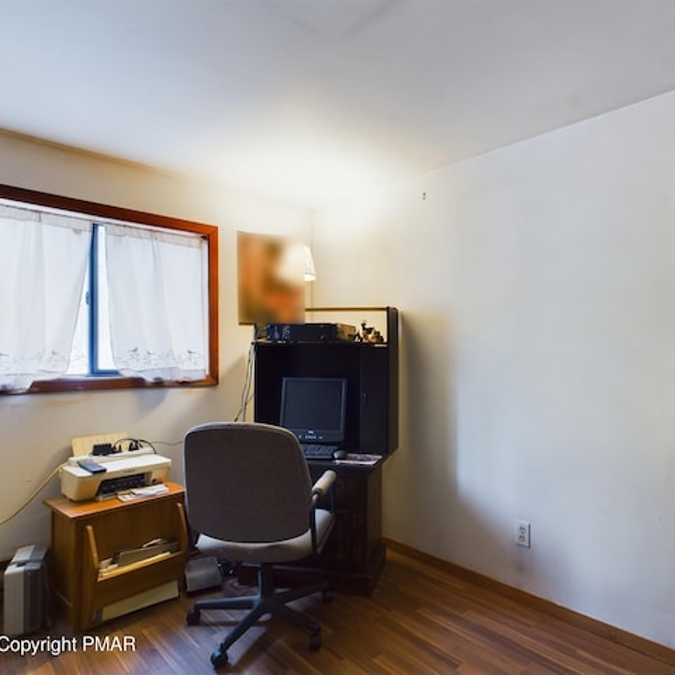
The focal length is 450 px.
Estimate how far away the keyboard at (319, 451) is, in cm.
256.2
